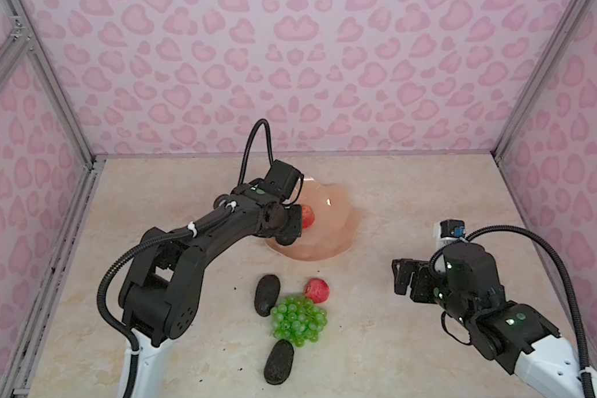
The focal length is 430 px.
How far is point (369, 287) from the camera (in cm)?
97.5
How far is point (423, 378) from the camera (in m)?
0.85
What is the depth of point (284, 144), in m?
1.25
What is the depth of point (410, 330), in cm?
90.5
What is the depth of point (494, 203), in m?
1.13
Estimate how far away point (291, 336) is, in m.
0.87
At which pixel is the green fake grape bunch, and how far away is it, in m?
(297, 319), 0.860 m
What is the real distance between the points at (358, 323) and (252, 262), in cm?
27.6
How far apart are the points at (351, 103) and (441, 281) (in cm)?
58.6
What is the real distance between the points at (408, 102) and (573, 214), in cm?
46.4
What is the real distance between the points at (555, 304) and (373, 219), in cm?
43.0
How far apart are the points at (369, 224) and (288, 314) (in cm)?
34.1
